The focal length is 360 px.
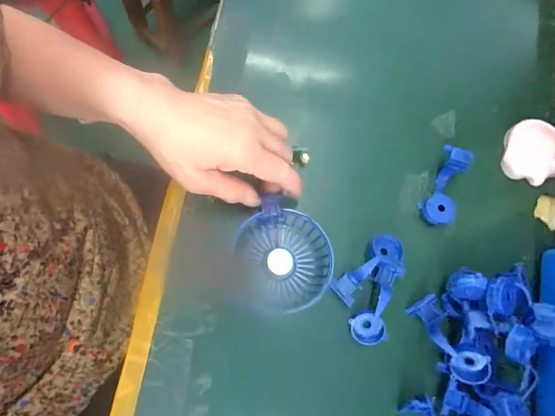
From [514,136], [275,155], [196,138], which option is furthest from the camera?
[514,136]

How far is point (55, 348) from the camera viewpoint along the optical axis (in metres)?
0.340

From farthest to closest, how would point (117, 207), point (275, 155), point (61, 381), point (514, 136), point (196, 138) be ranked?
point (117, 207) > point (514, 136) > point (61, 381) > point (275, 155) > point (196, 138)

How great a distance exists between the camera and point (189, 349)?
32.3cm

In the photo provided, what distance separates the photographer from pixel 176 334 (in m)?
0.326

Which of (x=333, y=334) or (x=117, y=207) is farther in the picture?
(x=117, y=207)

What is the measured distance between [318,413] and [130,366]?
197mm

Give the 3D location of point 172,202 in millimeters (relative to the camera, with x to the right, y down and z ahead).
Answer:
(-106, -5, 351)

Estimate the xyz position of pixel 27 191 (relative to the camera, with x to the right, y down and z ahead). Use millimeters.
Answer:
(-204, -14, 276)

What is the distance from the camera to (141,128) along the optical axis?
26.8 centimetres

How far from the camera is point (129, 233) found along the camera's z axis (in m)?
0.428

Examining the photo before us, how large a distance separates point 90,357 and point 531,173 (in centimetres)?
48.2

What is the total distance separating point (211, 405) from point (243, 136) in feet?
1.048

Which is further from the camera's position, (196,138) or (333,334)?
(333,334)

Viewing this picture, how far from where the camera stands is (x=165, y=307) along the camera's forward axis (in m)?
0.331

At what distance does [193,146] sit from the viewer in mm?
270

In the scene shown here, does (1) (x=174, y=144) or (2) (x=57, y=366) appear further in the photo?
(2) (x=57, y=366)

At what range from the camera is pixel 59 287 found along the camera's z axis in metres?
0.319

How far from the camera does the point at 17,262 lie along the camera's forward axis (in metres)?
0.265

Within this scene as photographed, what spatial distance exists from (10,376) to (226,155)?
0.242 meters

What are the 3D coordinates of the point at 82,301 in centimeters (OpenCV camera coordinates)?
(-20.0, 9.5, 35.2)

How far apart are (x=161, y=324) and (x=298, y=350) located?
158mm

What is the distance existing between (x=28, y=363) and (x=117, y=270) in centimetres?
13.0
